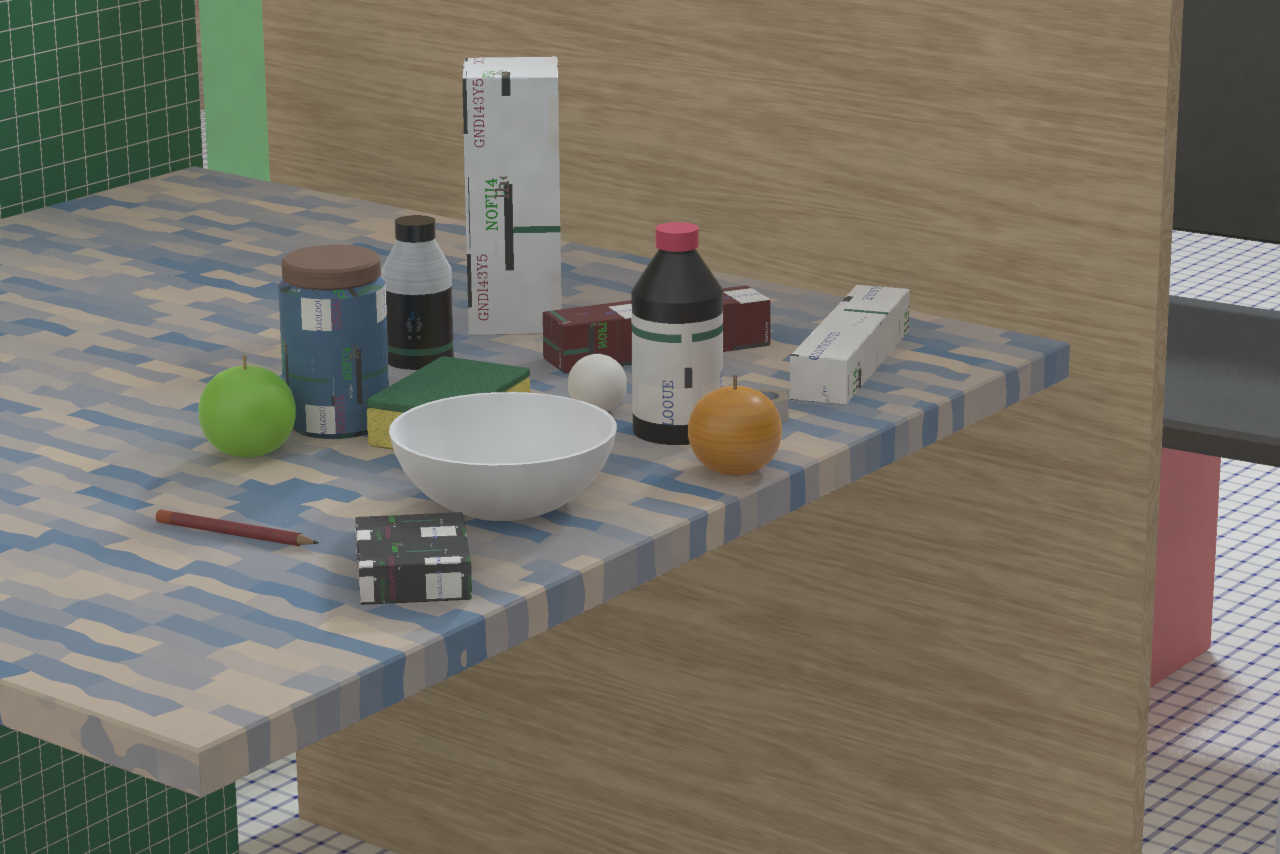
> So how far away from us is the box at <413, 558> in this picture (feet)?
6.4 ft
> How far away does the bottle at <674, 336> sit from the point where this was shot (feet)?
7.2 ft
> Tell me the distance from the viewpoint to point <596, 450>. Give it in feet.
6.8 ft
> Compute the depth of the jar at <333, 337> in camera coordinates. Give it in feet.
7.3 ft
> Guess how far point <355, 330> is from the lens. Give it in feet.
7.3 ft
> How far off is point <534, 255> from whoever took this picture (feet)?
8.1 ft
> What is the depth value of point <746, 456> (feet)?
7.0 ft
